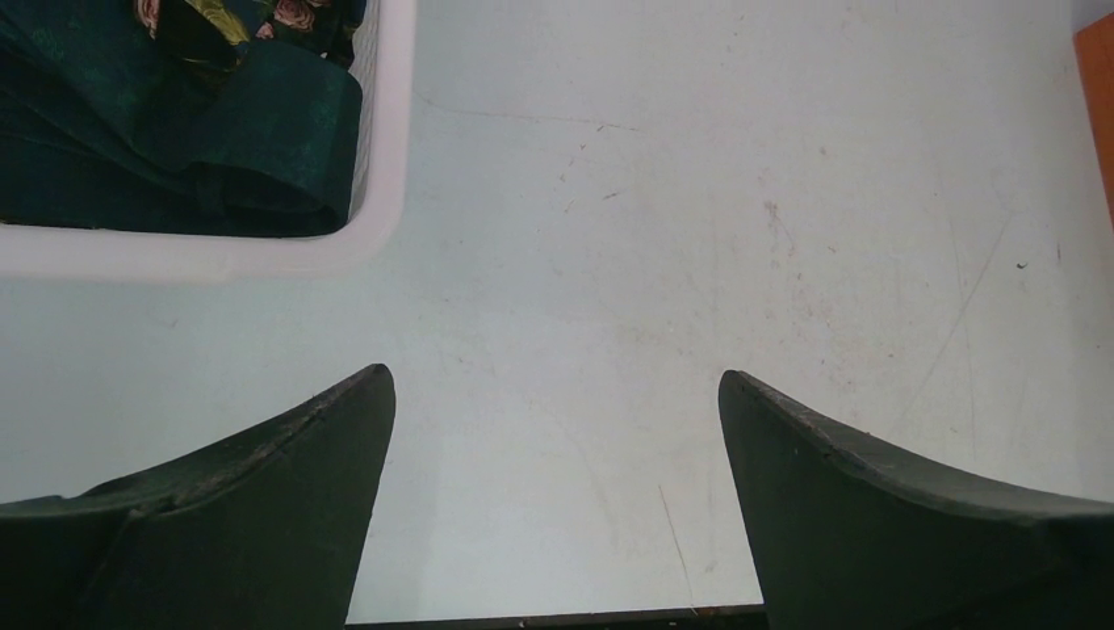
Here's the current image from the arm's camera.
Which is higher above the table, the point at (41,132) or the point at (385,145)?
the point at (385,145)
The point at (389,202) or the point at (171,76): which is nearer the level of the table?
the point at (171,76)
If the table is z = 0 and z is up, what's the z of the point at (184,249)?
4.5 inches
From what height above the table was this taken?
13.3 inches
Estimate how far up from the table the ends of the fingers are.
7.5 inches
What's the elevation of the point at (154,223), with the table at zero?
1.2 inches
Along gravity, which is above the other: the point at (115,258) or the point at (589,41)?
the point at (115,258)
